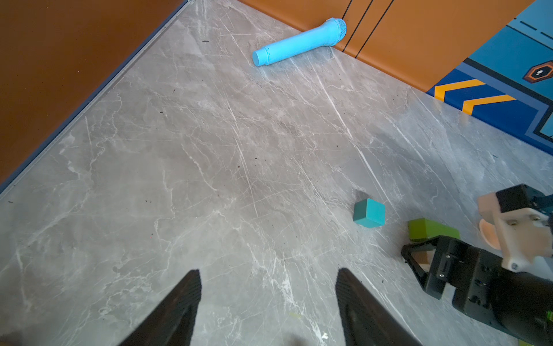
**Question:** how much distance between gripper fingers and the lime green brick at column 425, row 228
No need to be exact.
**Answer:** 306 mm in a straight line.

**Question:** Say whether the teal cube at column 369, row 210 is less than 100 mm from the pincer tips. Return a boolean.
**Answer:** False

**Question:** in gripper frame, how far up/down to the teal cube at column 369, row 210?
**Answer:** It's 86 mm down in the gripper's frame.

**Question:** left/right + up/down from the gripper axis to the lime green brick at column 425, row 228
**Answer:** Shift 236 mm right and 116 mm down.

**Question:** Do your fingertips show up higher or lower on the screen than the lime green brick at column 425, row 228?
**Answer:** The fingertips are lower in the picture.

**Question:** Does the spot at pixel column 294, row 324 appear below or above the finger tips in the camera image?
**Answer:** The spot at pixel column 294, row 324 appears below the finger tips in the camera image.

